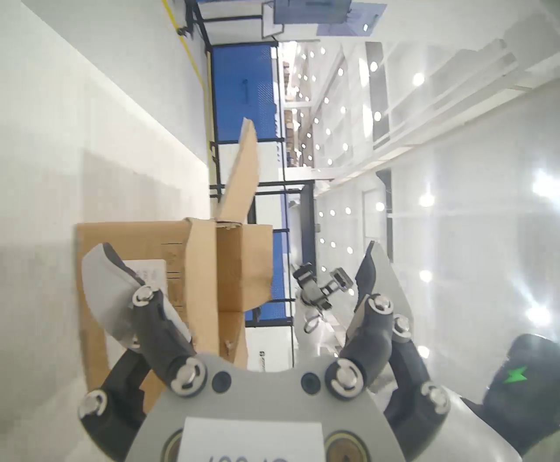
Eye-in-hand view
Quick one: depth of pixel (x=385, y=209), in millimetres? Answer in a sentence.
From the viewpoint of this photo, pixel (x=385, y=209) is 5301 mm away.
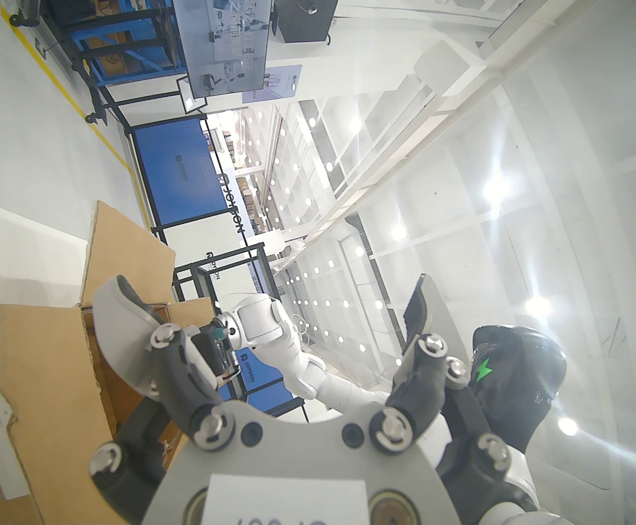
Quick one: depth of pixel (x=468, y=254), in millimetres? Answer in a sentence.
From the viewpoint of this photo, pixel (x=468, y=254) is 4443 mm away.
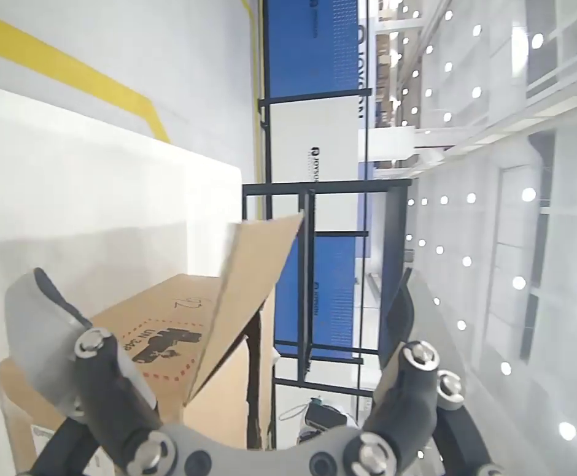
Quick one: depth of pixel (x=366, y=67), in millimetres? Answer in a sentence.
From the viewpoint of this photo, pixel (x=366, y=67) is 3014 mm away.
